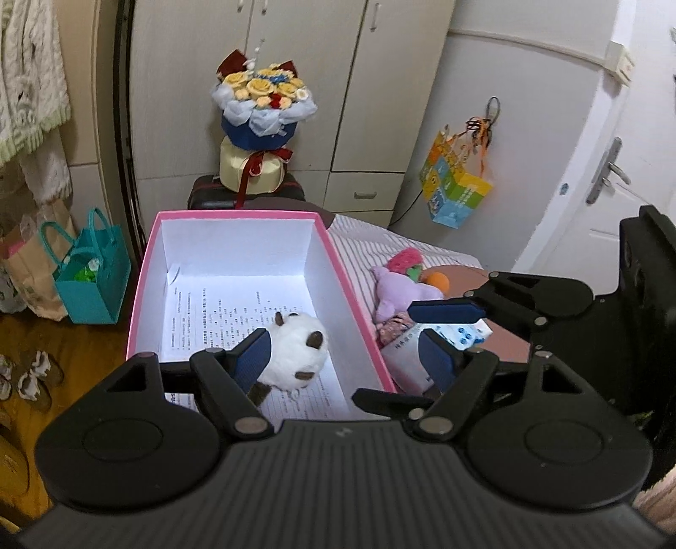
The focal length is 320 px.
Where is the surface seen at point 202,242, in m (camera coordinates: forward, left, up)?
(0.377, 0.177, 0.023)

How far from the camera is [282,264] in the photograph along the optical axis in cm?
43.9

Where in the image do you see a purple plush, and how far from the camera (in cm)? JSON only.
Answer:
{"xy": [402, 296], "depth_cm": 42.8}

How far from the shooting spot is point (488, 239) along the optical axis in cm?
89.7

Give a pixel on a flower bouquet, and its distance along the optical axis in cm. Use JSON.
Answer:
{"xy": [262, 127], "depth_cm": 67.3}

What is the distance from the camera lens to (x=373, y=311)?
0.444m

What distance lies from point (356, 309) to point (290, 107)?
58.9 cm

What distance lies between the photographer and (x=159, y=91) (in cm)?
72.2

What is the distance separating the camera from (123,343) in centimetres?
92.8

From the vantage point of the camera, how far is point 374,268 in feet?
1.606

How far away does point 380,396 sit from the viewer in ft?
0.557

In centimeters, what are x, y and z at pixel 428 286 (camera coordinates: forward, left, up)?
(45.6, -13.0, -3.9)

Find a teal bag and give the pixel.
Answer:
[93, 279]

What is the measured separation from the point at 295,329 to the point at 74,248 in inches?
37.93

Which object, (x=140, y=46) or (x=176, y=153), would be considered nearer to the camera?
(x=140, y=46)

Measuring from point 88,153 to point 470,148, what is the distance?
130.6 centimetres

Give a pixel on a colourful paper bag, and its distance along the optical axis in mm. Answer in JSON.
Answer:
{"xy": [454, 190], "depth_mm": 860}

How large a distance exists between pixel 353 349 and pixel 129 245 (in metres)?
1.162

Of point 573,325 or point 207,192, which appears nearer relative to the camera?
point 573,325

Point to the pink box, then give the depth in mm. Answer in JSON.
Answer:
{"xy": [237, 216], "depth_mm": 370}

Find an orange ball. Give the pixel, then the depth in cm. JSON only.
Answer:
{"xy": [437, 281], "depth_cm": 47.7}

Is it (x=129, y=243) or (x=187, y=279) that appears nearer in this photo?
(x=187, y=279)

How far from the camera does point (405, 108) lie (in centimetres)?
108.7
